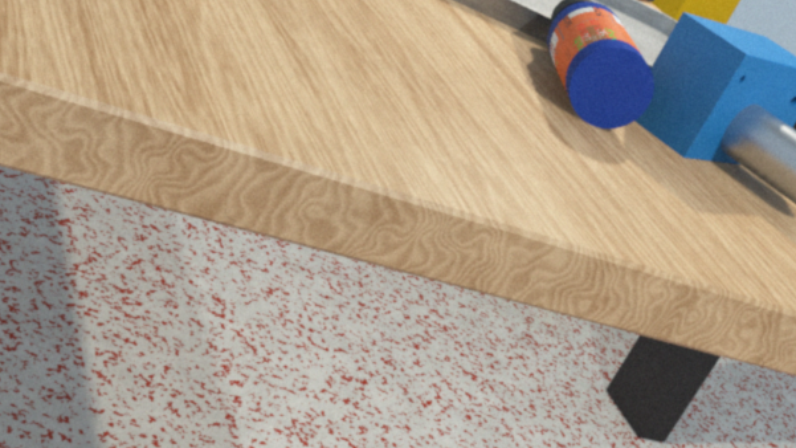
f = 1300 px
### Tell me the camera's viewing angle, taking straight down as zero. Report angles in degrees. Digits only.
69

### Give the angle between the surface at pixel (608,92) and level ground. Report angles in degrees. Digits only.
90

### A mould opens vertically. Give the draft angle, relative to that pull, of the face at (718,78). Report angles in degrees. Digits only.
0

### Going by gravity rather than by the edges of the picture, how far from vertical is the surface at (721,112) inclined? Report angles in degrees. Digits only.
0

